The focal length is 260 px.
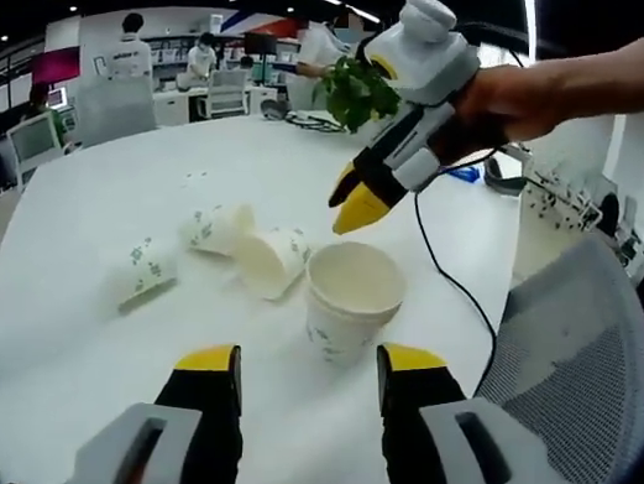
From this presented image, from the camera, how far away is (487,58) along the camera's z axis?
3.451 metres

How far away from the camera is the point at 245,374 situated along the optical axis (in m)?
0.205

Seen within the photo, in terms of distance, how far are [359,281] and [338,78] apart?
0.741m

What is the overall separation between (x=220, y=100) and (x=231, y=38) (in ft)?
8.910

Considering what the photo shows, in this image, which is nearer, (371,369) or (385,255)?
(385,255)

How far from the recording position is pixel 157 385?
17.2cm

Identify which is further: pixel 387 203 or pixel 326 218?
pixel 326 218

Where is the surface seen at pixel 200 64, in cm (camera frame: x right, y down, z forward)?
(-185.2, -271.6, 303.1)

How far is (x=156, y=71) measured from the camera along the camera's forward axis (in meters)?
3.307

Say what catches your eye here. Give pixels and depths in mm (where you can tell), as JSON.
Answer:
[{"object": "grey mesh chair", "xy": [580, 362]}, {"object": "upright cup", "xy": [351, 297]}, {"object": "big round white table", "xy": [90, 213], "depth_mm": 344}, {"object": "lone cup", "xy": [145, 271], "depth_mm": 222}, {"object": "tipped cup", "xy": [271, 260], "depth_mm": 254}, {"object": "black cable", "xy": [449, 276]}]

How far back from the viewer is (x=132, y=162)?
0.544m

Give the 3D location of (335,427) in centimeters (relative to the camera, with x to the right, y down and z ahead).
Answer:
(1.3, 15.4, 17.7)

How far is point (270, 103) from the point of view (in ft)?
3.346

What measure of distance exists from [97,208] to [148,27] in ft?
16.990

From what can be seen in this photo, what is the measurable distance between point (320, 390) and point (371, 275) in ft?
0.366

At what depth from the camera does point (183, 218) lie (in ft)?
1.238

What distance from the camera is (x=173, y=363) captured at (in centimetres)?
19.5
